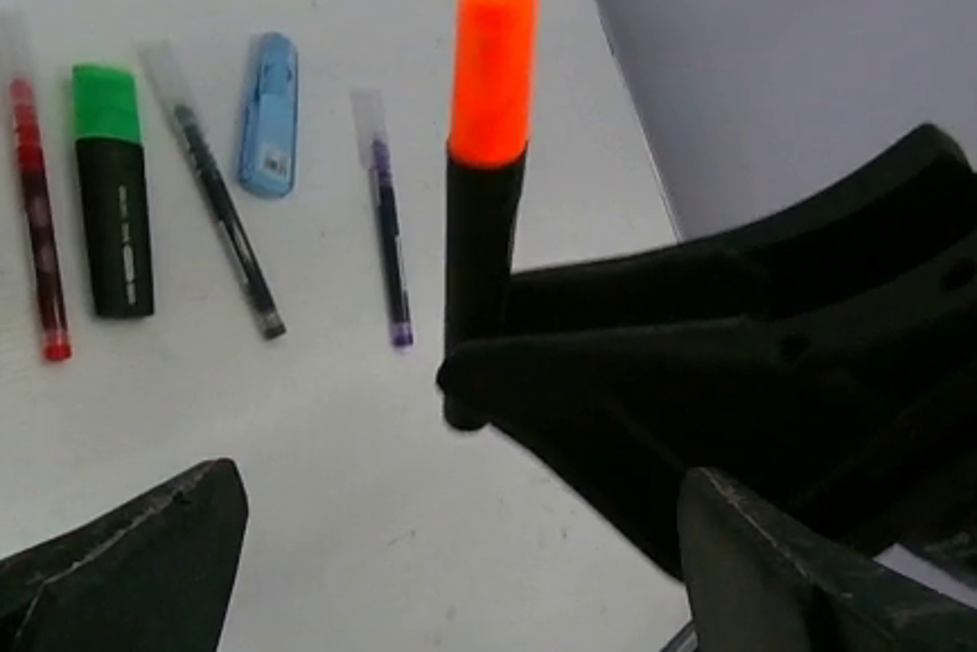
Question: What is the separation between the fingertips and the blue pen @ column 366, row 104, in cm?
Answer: Around 37.8 cm to the blue pen @ column 366, row 104.

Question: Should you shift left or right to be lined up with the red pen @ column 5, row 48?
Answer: Should be left.

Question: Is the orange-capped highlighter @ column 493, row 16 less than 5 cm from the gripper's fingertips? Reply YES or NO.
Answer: NO

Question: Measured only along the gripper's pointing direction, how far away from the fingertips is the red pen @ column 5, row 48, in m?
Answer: 0.244 m from the fingertips.

